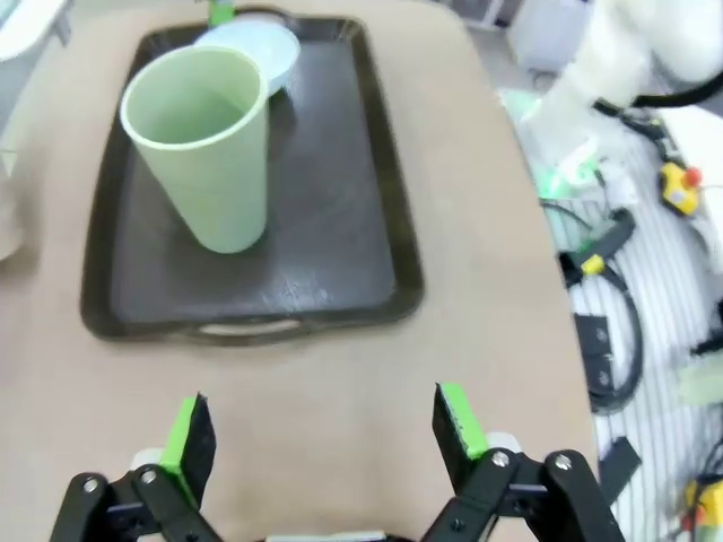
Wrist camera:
* **front-most of the point at (608, 35), the green cup located at (209, 146):** The green cup located at (209, 146)
* **more remote of the point at (423, 125) and the point at (669, 207):** The point at (669, 207)
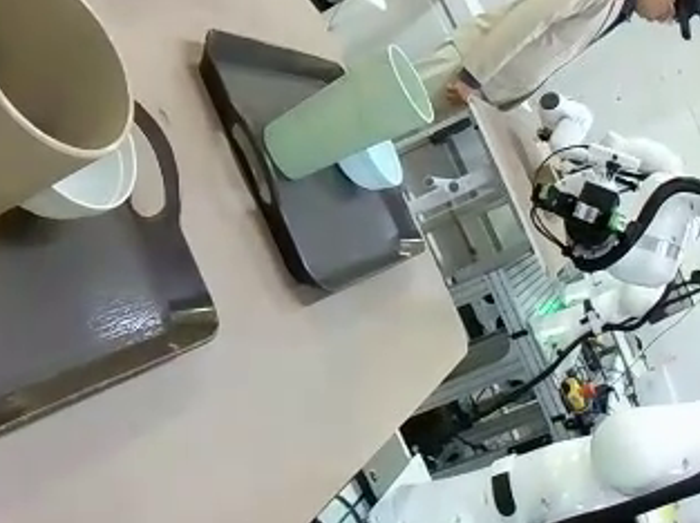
* **front-most of the point at (466, 291), the point at (25, 14):** The point at (25, 14)
* **more remote of the point at (549, 512) and the point at (157, 99):** The point at (549, 512)
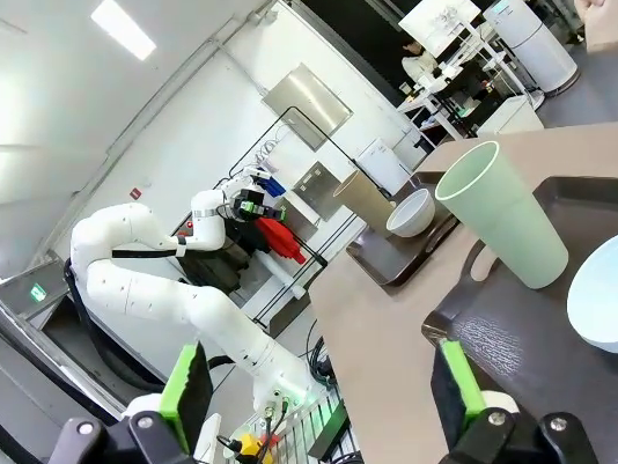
* **front-most of the green cup located at (506, 213), the point at (338, 288):** The green cup located at (506, 213)
* **more remote of the point at (53, 123) and the point at (317, 49):** The point at (317, 49)
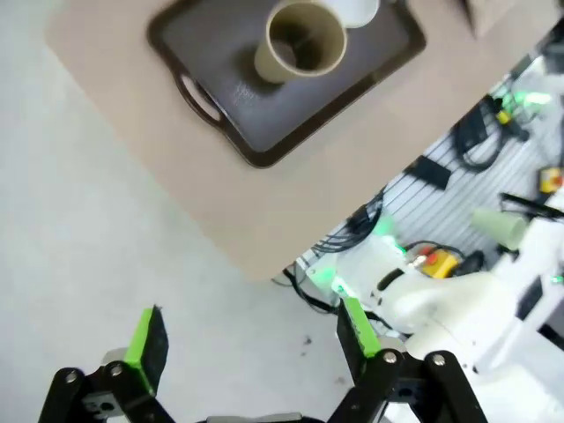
* **front-most of the point at (41, 58), the tan cup located at (300, 40):** The tan cup located at (300, 40)
* **more remote of the point at (404, 180) and the point at (329, 408):** The point at (329, 408)
